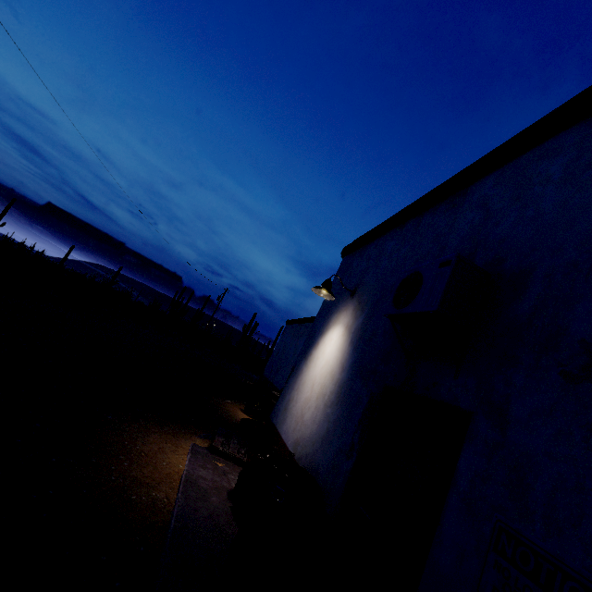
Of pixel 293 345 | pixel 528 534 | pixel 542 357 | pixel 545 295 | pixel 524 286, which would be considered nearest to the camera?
pixel 528 534

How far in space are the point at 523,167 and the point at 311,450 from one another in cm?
400

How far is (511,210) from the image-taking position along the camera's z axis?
273cm

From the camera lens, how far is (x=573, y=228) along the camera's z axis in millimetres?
2068

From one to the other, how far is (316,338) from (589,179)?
4.59 m

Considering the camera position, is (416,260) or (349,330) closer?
(416,260)

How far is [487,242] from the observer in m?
2.80

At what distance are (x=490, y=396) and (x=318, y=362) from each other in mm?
3432

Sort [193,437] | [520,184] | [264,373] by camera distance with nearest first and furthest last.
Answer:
[520,184]
[193,437]
[264,373]

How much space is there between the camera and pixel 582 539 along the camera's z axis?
131 centimetres

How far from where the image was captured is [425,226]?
4129mm

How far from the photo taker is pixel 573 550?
4.31ft

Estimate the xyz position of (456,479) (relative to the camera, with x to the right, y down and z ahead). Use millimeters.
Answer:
(1060, 1213, 1955)

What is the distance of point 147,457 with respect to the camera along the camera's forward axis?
13.5 feet

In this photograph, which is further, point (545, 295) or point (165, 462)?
point (165, 462)

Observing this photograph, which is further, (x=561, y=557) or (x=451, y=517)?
(x=451, y=517)

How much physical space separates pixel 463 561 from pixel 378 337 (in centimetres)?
233

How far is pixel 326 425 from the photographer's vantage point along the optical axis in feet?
12.8

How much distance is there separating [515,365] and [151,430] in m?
5.21

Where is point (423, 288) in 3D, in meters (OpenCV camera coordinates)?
(1.13, -0.07, 2.63)

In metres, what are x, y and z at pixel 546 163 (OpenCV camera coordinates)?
(2.21, -1.17, 2.62)

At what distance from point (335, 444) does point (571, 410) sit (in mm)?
2442

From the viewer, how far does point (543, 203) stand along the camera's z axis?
243 centimetres
